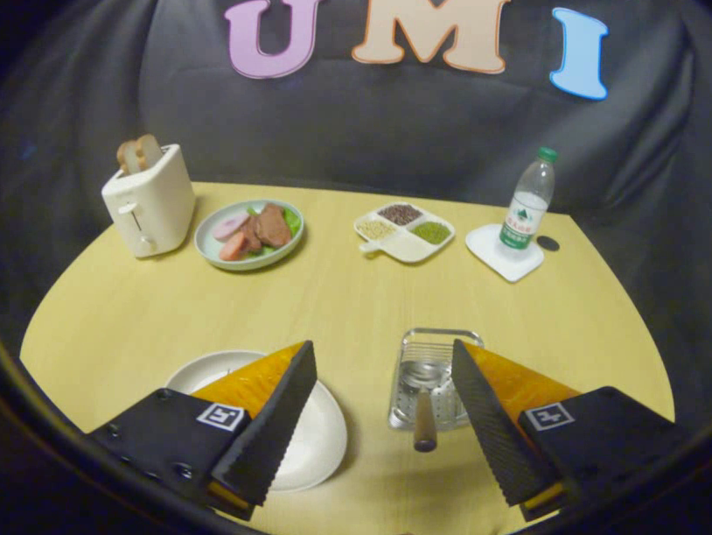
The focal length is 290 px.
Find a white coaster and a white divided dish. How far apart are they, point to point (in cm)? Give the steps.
White coaster: at (502, 254), depth ≈ 49.1 cm
White divided dish: at (406, 234), depth ≈ 52.4 cm
Gap in the image plane ≈ 17.8 cm
Depth gap = 52.4 - 49.1 = 3.3 cm
Total distance = sqrt(gap in the image plane^2 + depth gap^2) = sqrt(17.8^2 + 3.3^2) = 18.1 cm
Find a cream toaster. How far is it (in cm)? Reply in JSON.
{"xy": [150, 202], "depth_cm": 35.5}
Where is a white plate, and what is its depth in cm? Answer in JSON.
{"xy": [317, 441], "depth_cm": 20.4}
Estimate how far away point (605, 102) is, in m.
0.50
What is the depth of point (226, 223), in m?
0.51
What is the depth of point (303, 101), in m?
0.61
